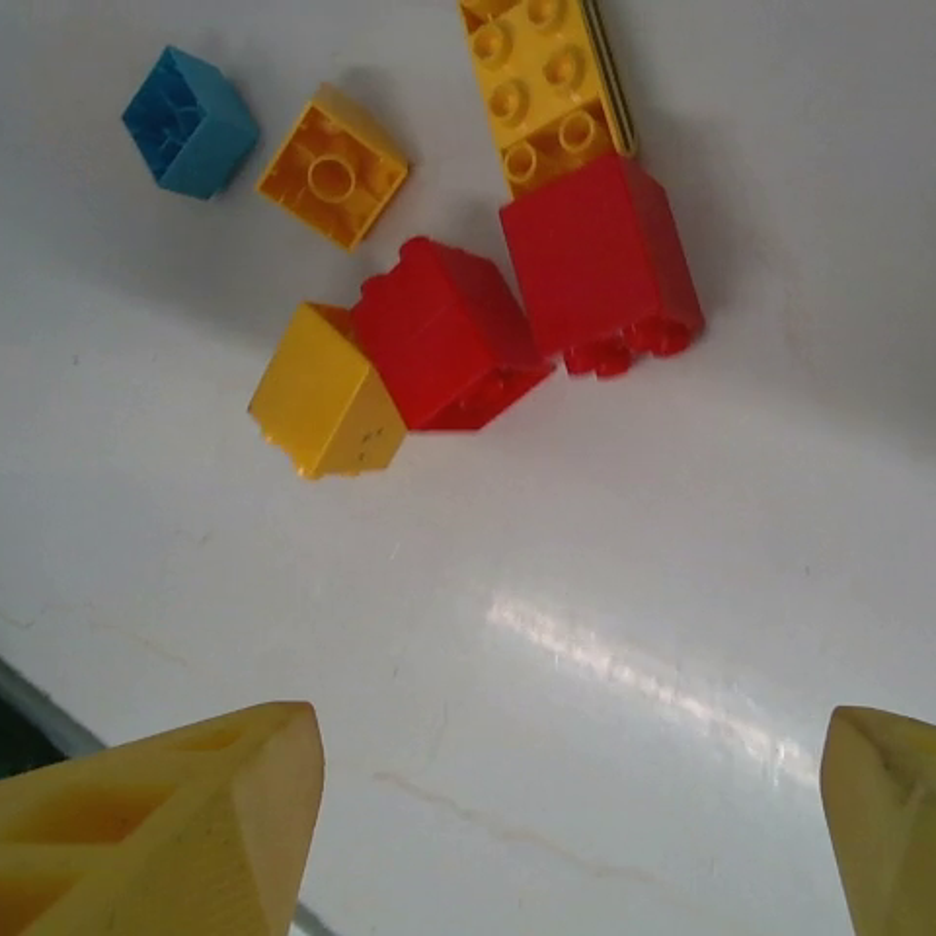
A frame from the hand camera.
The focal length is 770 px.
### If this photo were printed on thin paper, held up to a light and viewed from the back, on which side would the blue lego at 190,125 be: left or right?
right

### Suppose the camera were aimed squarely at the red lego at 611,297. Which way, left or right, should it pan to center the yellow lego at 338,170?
left

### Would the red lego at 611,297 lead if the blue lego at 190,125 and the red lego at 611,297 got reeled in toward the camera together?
yes

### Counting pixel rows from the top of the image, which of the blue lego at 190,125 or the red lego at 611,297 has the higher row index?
the red lego

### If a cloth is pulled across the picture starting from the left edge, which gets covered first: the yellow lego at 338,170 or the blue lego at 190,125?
the blue lego

